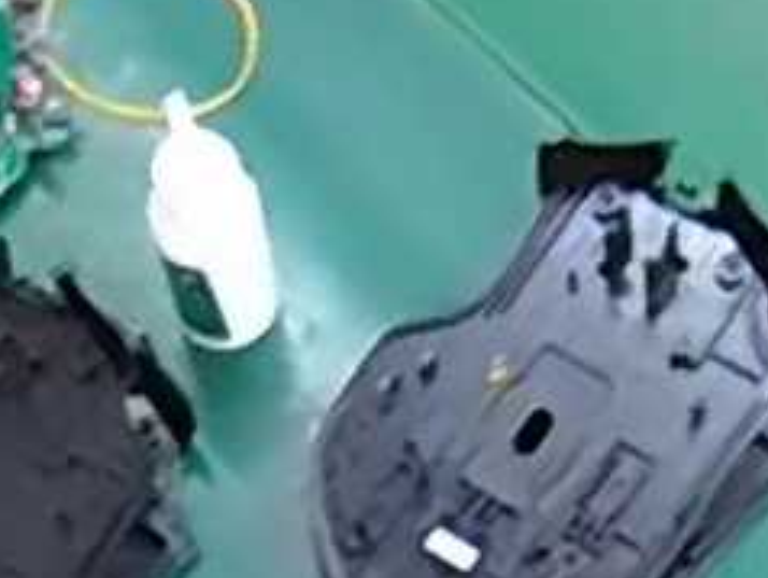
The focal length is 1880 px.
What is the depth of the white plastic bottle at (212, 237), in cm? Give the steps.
Edges: (171, 91), (244, 349)
Actual span ≈ 5.5 cm
Span in pixels = √((244 - 171)² + (349 - 91)²) = 268 px
Distance from the camera = focal length × actual span / span in pixels = 1880 × 5.5 / 268 = 38.6 cm
